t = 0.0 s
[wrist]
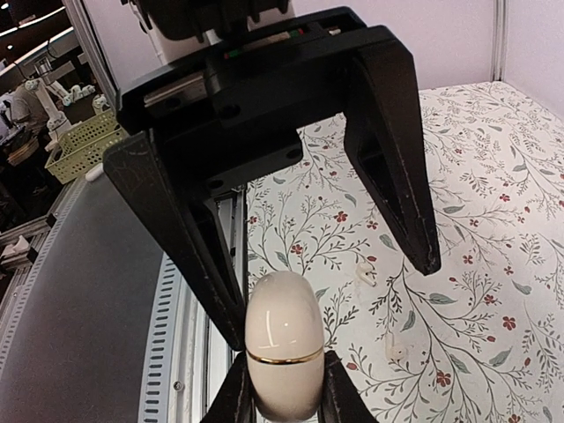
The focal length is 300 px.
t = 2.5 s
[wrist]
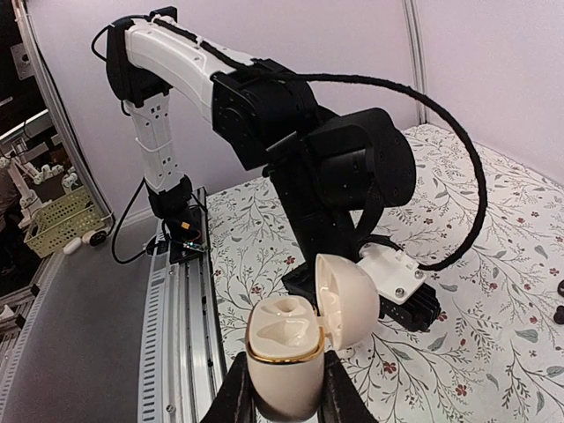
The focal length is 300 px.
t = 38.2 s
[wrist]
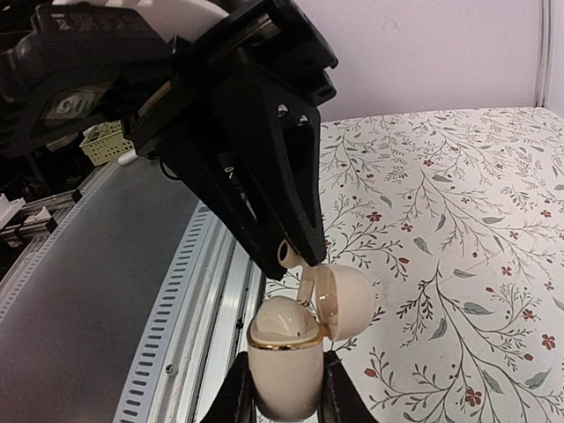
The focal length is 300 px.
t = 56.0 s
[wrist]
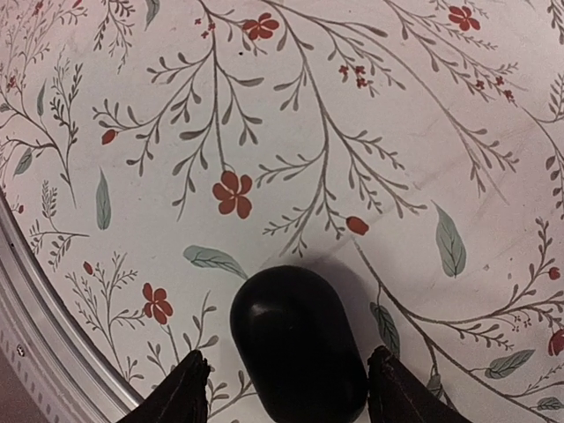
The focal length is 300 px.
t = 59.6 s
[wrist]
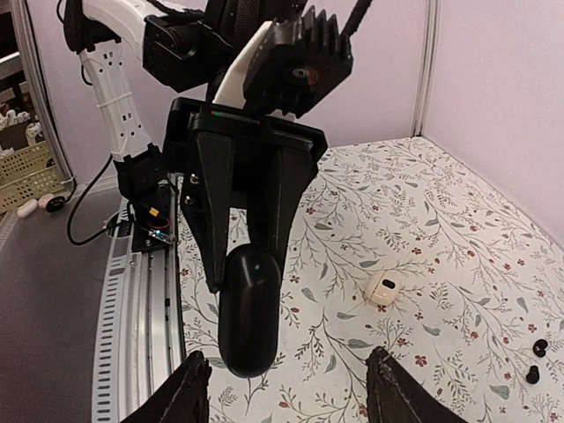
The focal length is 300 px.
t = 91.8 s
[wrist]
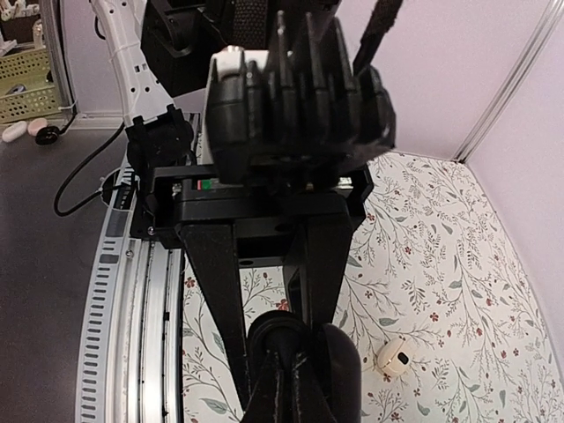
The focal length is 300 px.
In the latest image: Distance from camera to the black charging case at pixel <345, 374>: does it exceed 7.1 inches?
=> no
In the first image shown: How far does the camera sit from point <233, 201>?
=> 19.2 inches
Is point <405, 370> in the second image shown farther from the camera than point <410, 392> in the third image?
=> yes
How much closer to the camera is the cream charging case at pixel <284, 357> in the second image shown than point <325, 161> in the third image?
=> 17.4 inches
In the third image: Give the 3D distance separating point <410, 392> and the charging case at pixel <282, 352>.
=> 7.7 inches
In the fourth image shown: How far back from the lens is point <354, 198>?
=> 4.1 inches
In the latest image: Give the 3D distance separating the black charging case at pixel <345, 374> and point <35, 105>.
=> 29.6 inches
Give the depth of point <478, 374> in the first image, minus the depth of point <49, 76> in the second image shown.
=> -13.3 inches
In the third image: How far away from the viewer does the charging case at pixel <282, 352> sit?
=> 2.7 inches
